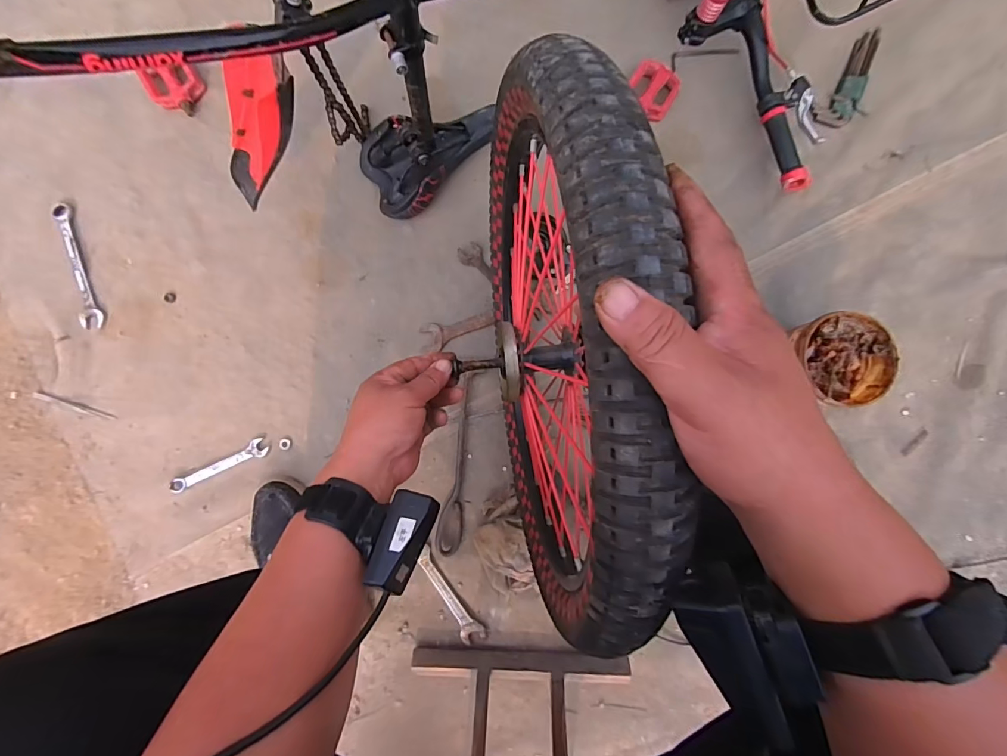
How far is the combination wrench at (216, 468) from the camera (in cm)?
68.1
